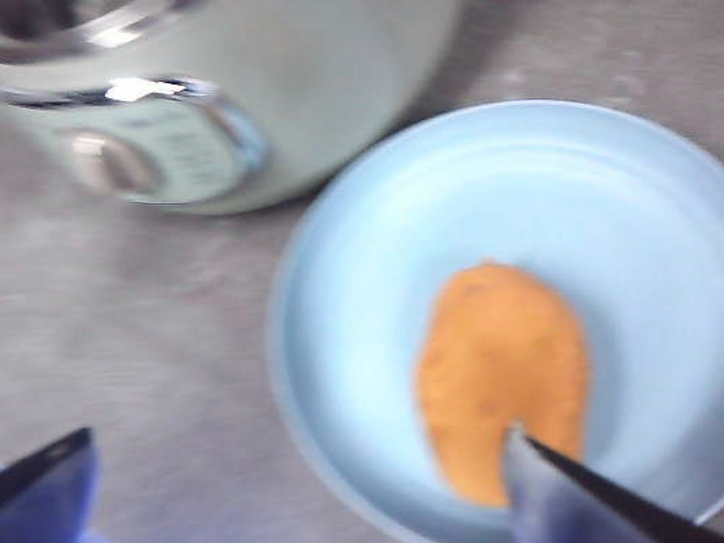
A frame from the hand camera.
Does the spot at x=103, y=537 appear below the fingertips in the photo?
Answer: Yes.
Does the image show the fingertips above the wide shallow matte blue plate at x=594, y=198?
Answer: No.
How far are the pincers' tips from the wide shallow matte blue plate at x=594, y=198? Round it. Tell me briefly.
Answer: 21 cm, roughly.
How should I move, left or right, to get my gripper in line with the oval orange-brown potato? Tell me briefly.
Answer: Easy: right.
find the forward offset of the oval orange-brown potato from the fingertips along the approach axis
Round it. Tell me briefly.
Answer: Still 8 cm.
